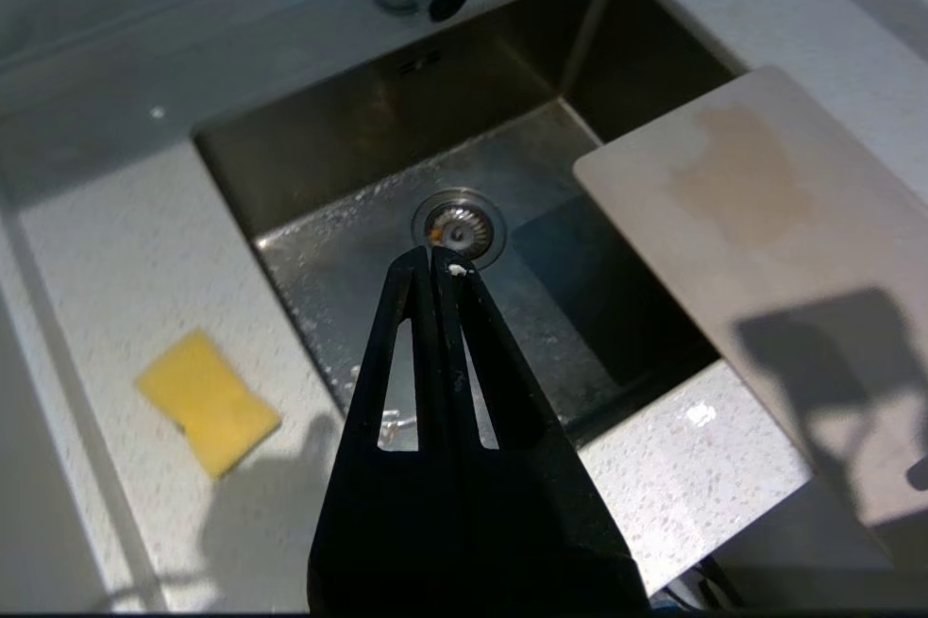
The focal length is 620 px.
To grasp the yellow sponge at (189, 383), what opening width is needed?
0.047 meters.

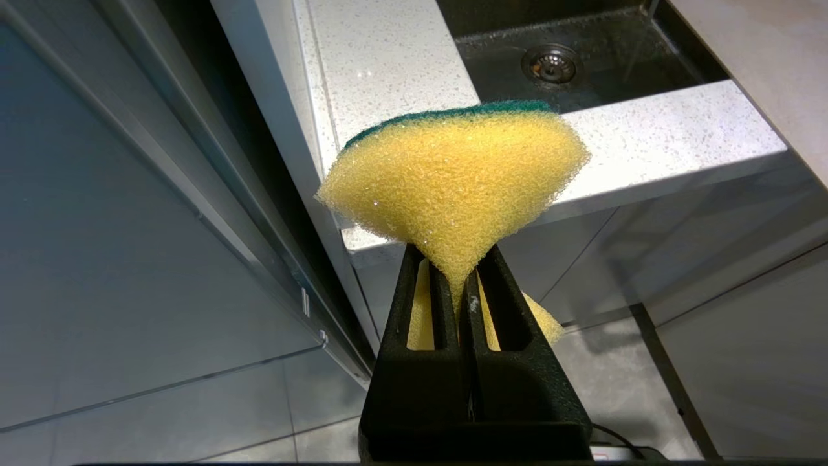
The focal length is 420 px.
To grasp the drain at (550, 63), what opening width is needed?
0.105 meters.

